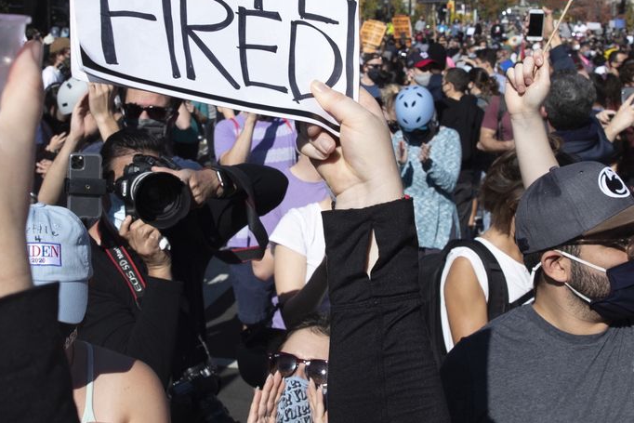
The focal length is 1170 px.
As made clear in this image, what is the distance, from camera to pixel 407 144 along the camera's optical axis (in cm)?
768

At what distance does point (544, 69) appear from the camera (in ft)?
14.0

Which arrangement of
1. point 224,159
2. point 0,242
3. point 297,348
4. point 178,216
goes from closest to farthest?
point 0,242
point 297,348
point 178,216
point 224,159

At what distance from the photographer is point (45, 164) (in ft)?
17.7

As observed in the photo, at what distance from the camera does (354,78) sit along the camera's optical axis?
7.60 ft

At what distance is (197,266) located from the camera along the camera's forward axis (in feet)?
15.5

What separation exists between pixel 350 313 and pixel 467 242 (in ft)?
8.08

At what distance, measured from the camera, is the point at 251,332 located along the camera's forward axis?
454 centimetres

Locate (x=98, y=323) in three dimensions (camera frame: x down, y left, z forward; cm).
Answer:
(37, 72, 387)

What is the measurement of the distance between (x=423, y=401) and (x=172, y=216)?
2.32 metres

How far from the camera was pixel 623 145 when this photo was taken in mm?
8275

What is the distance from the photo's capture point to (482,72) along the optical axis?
14.9 m

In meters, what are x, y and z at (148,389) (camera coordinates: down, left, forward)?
(0.45, 0.42, 2.98)

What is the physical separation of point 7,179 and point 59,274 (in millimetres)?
1899

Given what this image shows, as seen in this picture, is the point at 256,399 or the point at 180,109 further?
the point at 180,109

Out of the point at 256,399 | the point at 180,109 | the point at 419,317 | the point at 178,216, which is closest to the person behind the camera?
the point at 419,317

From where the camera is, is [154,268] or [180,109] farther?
[180,109]

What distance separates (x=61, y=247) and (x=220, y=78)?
91 centimetres

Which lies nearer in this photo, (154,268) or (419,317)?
(419,317)

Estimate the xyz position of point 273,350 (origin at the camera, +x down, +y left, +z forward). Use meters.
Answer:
(0.40, 0.12, 3.42)

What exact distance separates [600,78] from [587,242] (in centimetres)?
1014

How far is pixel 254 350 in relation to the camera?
3.99 meters

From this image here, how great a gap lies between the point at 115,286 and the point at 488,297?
1.27m
